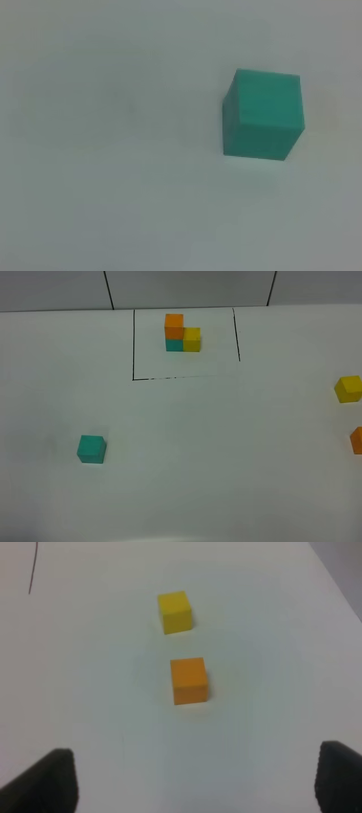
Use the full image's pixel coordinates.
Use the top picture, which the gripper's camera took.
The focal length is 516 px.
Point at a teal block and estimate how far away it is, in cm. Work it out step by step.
Location: (262, 115)
Endpoints: (259, 158), (267, 72)
Apparent size = √((267 − 259)² + (158 − 72)²) = 86 px
Real size ≈ 4.8 cm
Distance = focal length × real size ÷ apparent size = 516 × 4.8 ÷ 86 = 28.8 cm
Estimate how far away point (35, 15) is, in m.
0.333
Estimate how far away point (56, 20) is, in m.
0.332
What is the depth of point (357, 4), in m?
0.356
